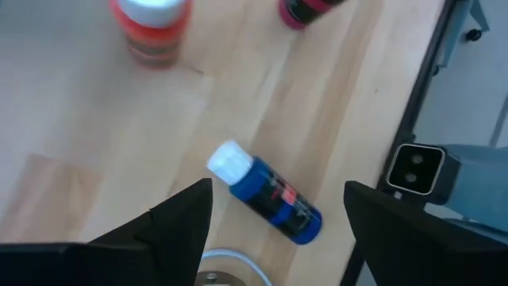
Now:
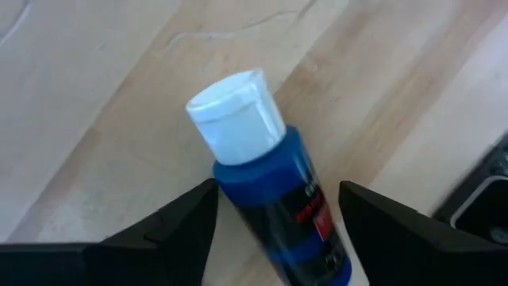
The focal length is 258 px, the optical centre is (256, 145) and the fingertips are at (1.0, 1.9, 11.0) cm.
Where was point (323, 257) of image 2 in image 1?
[295, 214]
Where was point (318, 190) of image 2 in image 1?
[278, 181]
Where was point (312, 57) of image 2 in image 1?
[266, 116]
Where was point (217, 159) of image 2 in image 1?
[228, 183]
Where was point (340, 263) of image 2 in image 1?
[310, 215]
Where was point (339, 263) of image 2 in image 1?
[309, 215]
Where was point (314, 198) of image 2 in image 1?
[277, 185]
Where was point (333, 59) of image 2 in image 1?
[277, 113]
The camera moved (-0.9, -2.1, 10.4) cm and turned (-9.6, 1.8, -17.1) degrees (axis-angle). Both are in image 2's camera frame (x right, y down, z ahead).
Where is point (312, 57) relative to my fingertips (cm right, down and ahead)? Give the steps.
In image 1: (266, 116)
Lens distortion: small
Corrected for the turn = (266, 116) rotated by (9.6, -1.8, 17.1) degrees = (273, 75)
Disparity in x = 273 - 312 = -39 px
Pixels from centre = 273 - 256 = 17 px
Depth = (focal length * move right - pixels from centre * move ahead) / disparity = (258 * (-0.9) - 17 * 10.4) / (-39) = (-232.2 - 176.8) / (-39) = -409 / (-39) = 10.5 cm
Right of the camera = (x - centre x) * depth / focal length = (312 - 256) * 10.5 / 258 = 2.3 cm
Down from the camera = (y - centre y) * depth / focal length = (57 - 145) * 10.5 / 258 = -3.6 cm
From the fingertips = (right, down, depth) - fingertips = (2.3, -3.6, 10.5) - (1.0, 1.9, 11.0) = (1.3, -5.5, -0.5) cm
Would the fingertips close on that exact spot? no
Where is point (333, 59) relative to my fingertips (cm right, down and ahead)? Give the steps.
In image 1: (277, 113)
Lens distortion: small
Corrected for the turn = (277, 113) rotated by (9.6, -1.8, 17.1) degrees = (285, 75)
Disparity in x = 285 - 333 = -48 px
Pixels from centre = 285 - 256 = 29 px
Depth = (focal length * move right - pixels from centre * move ahead) / disparity = (258 * (-0.9) - 29 * 10.4) / (-48) = (-232.2 - 301.6) / (-48) = -533.8 / (-48) = 11.1 cm
Right of the camera = (x - centre x) * depth / focal length = (333 - 256) * 11.1 / 258 = 3.3 cm
Down from the camera = (y - centre y) * depth / focal length = (59 - 145) * 11.1 / 258 = -3.7 cm
From the fingertips = (right, down, depth) - fingertips = (3.3, -3.7, 11.1) - (1.0, 1.9, 11.0) = (2.3, -5.6, 0.1) cm
Would the fingertips close on that exact spot? no
